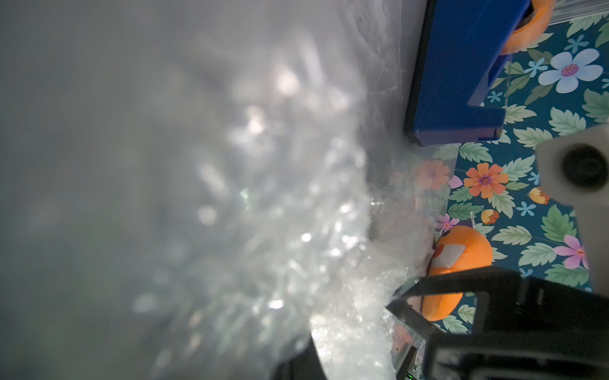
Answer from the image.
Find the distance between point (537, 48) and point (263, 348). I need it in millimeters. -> about 784 mm
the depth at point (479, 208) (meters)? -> about 0.569 m
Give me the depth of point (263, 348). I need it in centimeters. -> about 7.6 cm
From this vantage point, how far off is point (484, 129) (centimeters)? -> about 16.9 cm
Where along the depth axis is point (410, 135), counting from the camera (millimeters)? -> about 200 mm
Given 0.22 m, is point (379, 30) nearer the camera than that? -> yes
